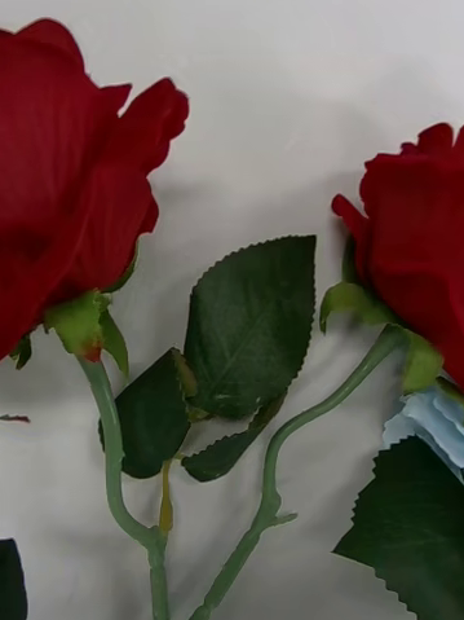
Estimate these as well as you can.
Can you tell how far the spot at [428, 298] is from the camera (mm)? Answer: Around 148 millimetres.
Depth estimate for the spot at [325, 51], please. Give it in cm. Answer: 18.7 centimetres, roughly.
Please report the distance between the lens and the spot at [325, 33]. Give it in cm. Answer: Maybe 18.7 centimetres.
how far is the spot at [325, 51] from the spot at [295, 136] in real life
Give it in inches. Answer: Approximately 1.4 inches.
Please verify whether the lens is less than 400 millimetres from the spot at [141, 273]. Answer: Yep
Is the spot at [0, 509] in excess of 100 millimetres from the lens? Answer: Yep
